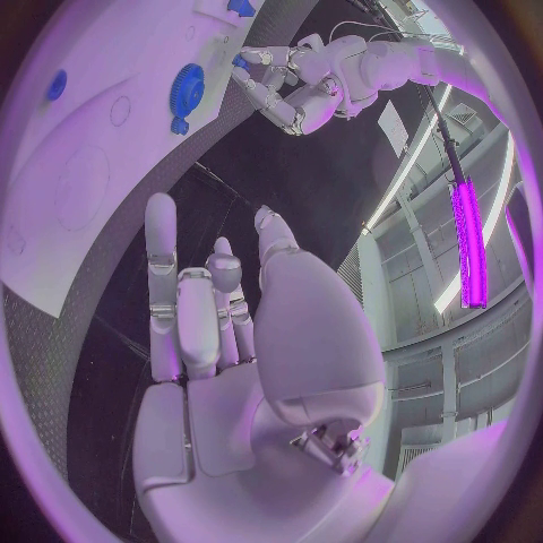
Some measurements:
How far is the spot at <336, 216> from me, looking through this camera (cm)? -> Depth: 94.4 centimetres.
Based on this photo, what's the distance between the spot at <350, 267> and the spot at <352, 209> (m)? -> Close to 0.948 metres.
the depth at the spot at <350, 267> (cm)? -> The depth is 170.1 centimetres.
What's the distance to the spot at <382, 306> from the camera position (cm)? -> About 196.7 centimetres from the camera.
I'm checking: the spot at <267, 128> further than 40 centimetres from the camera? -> yep
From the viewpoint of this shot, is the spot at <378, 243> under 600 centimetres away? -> yep
